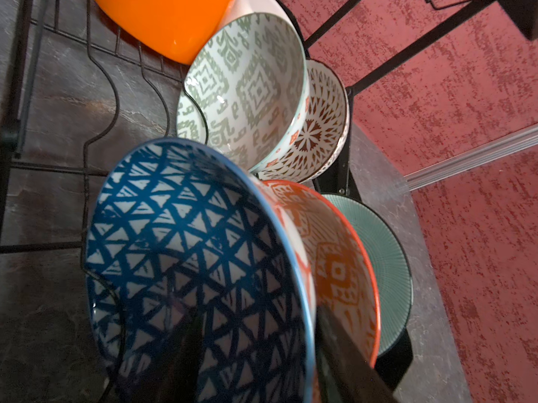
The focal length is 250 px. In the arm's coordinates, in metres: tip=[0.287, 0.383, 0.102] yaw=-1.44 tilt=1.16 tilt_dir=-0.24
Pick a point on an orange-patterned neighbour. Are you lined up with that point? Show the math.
Orange-patterned neighbour: pixel (339, 269)
Going straight down, the gripper lands at: (209, 324)
Error right in the picture ≈ 0.048 m
Error up in the picture ≈ 0.022 m
Picture right, in the arm's axes = (cos(yaw), sin(yaw)) = (cos(-1.44), sin(-1.44)) = (0.130, -0.991)
Picture up, in the arm's axes = (-sin(yaw), cos(yaw)) = (0.991, 0.130)
Move = error right × picture right + error up × picture up = 0.048 × (0.130, -0.991) + 0.022 × (0.991, 0.130) = (0.028, -0.045) m
Goal = tip + move = (0.287, 0.383) + (0.028, -0.045) = (0.315, 0.338) m
Distance to move = √(0.028² + (-0.045)²) = 0.053 m
Lined up (within 0.02 m)? 0.053 ≥ 0.02, so no
